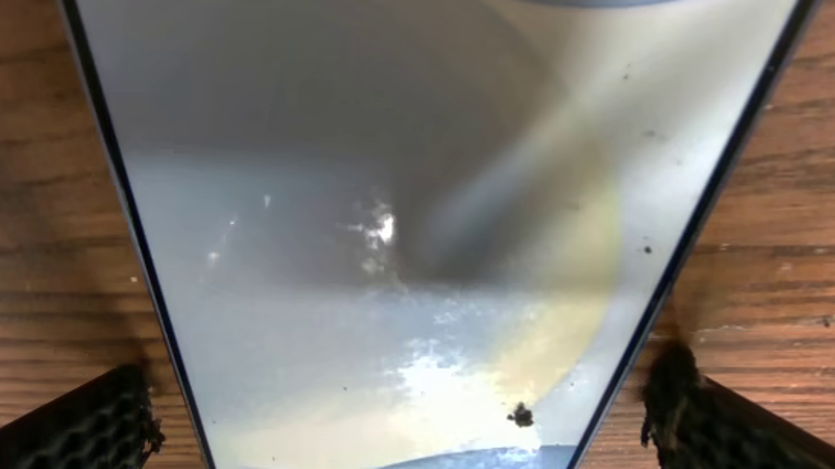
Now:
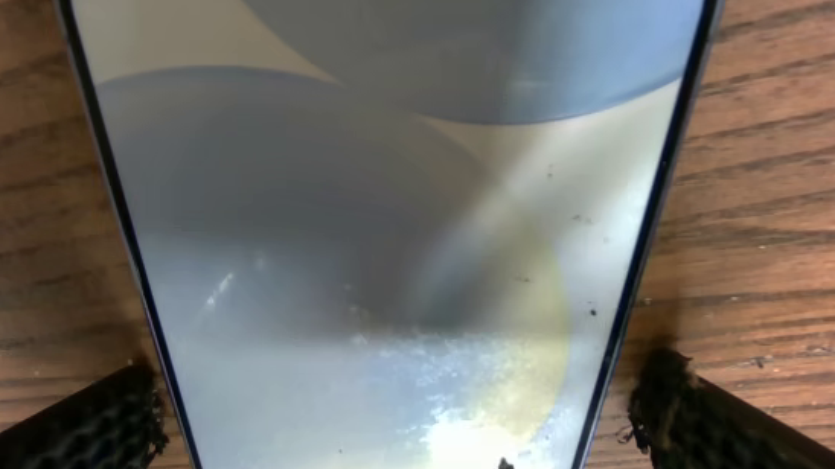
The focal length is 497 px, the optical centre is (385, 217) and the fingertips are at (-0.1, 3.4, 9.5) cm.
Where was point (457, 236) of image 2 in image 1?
[505, 152]
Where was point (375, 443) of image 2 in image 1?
[380, 382]
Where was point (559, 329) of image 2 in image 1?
[605, 267]
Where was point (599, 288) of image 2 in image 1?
[660, 221]
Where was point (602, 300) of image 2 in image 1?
[660, 236]
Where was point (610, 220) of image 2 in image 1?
[689, 138]
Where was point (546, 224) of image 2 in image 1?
[611, 140]
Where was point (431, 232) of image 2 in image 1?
[475, 145]
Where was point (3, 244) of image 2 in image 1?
out of view
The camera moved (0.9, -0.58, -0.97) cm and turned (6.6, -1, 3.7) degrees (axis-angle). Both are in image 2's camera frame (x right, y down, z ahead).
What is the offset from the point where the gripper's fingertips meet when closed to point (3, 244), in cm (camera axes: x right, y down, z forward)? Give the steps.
In image 1: out of view, so can't triangulate
Depth ≈ 8.0 cm
Right of the camera = (x - centre x) × depth / focal length = (3 - 385) × 8.0 / 497 = -6.1 cm
Down from the camera = (y - centre y) × depth / focal length = (244 - 217) × 8.0 / 497 = 0.4 cm
Offset = (right, down, depth) - fingertips = (-6.1, 0.4, 8.0) - (-0.1, 3.4, 9.5) = (-6.0, -3.0, -1.5) cm
Would closing now pinch that exact spot? no
